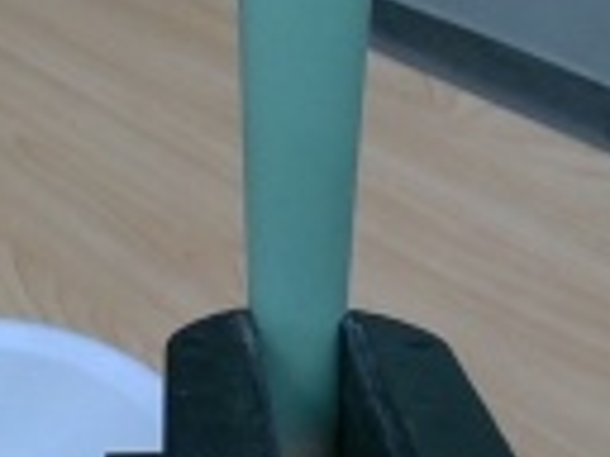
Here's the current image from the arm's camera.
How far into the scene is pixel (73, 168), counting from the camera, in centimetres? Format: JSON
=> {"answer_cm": 47.9}
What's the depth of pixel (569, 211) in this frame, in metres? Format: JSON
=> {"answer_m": 0.468}
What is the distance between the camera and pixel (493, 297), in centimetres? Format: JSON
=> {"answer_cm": 42.1}
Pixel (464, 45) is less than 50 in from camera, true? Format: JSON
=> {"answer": false}
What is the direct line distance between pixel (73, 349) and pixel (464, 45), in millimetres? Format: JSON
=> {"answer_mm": 1407}
